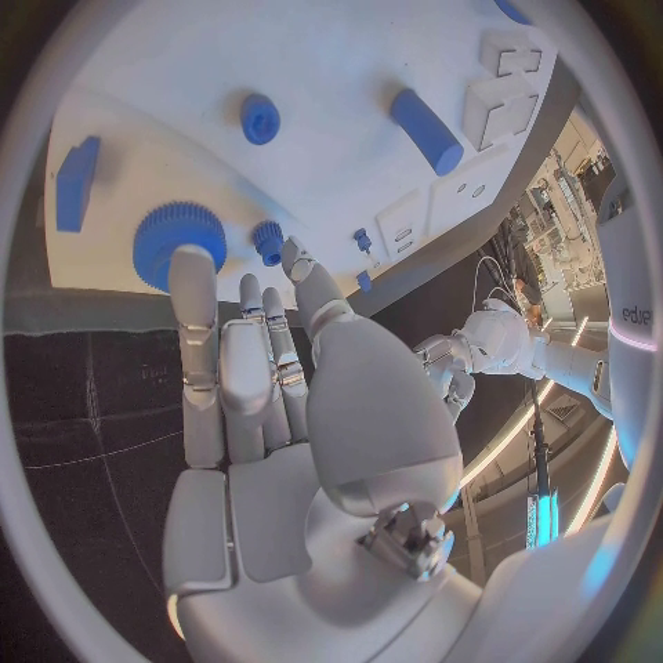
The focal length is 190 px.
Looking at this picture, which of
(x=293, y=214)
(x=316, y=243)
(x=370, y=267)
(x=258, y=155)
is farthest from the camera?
(x=370, y=267)

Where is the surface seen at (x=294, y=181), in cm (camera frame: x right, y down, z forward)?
(-1.8, -6.7, 9.2)

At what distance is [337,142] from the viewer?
78 mm

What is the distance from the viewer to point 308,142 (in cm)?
7.3

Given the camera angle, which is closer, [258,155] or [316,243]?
[258,155]

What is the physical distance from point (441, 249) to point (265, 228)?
36.0cm

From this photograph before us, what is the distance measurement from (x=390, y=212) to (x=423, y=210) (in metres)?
0.053

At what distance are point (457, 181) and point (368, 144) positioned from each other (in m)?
0.130

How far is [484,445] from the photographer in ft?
3.093

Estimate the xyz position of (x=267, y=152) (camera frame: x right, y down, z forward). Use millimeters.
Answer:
(-27, -67, 69)

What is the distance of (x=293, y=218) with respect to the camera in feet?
0.388

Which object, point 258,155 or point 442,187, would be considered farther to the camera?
point 442,187

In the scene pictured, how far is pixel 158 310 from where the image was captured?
0.121 m

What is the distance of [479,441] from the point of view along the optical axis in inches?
37.31

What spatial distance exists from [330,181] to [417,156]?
2.61 inches

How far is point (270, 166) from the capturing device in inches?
3.02

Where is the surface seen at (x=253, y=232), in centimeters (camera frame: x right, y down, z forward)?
(-4.8, -5.2, 11.3)

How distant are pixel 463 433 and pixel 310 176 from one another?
1405mm

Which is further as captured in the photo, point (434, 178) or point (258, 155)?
point (434, 178)

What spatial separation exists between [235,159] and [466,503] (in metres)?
3.353

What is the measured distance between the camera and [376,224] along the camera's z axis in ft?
0.549

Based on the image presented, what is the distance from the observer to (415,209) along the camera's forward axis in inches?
6.49

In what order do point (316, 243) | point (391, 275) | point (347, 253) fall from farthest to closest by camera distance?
point (391, 275) > point (347, 253) > point (316, 243)
